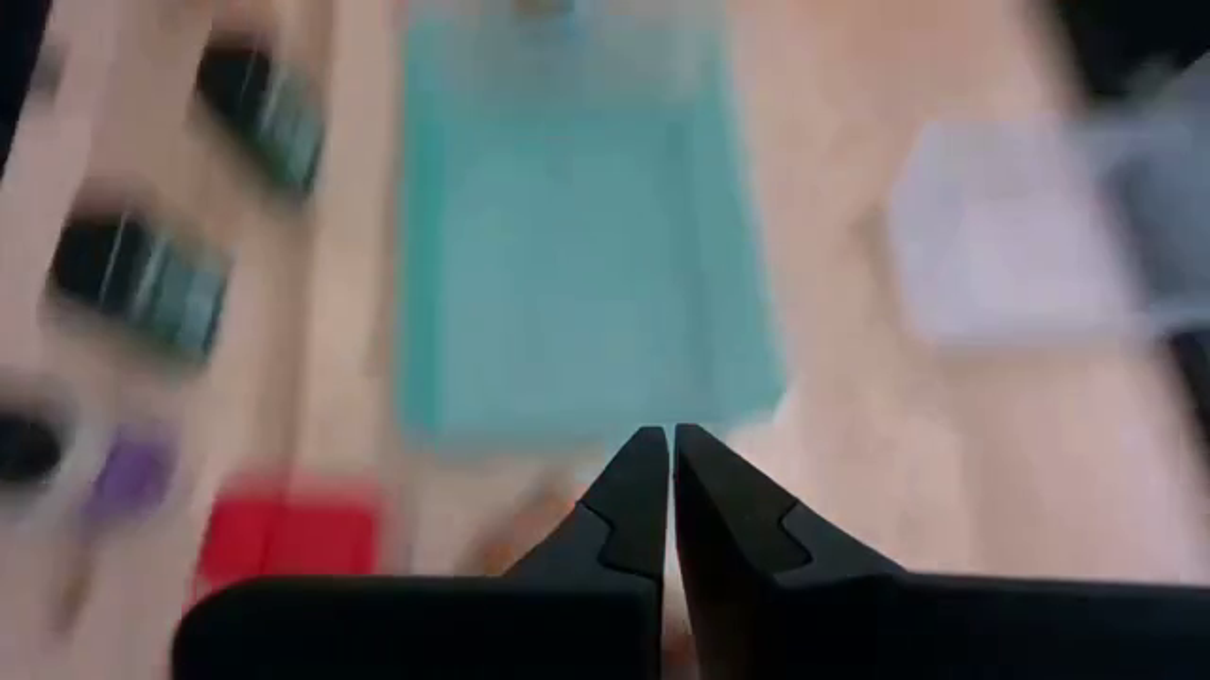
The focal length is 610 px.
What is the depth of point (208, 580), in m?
0.238
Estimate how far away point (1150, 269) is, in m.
0.394
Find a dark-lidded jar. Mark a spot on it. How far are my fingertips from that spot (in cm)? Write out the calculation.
Where the fingertips would meet: pixel (668, 446), depth ≈ 10.9 cm
Dark-lidded jar: pixel (144, 276), depth ≈ 27.5 cm
Ahead = object depth - fingertip depth = 27.5 - 10.9 = 16.6 cm
Right of the fingertips ≈ -22.2 cm
Down from the fingertips ≈ -4.8 cm
Distance = √(ahead² + right² + down²) = √(16.6² + (-22.2)² + (-4.8)²) = 28.1 cm
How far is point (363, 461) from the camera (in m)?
0.327
